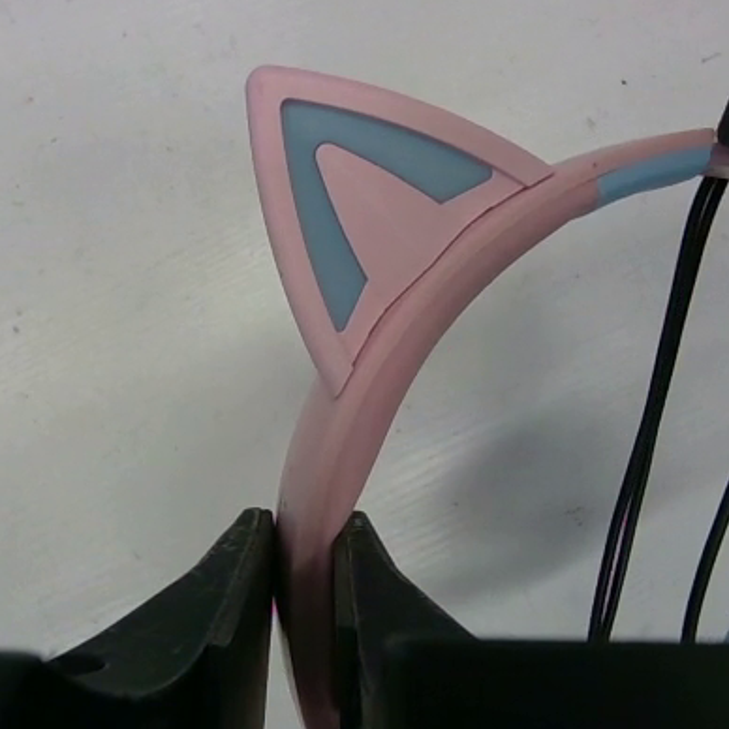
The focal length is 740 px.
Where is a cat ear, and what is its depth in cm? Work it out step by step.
Position in the image: (374, 177)
Opposite edges: (248, 91), (427, 266)
Apparent span = √((427 − 248)² + (266 − 91)²) = 250 px
Physical span ≈ 3.9 cm
Depth = focal length × physical span ÷ apparent span = 740 × 3.9 ÷ 250 = 11.5 cm
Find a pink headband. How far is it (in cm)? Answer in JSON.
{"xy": [425, 252], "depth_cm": 12.1}
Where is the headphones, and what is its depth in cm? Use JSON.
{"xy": [399, 205], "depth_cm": 11.9}
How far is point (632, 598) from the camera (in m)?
0.332
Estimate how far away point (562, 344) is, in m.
0.318
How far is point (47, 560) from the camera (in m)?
0.300
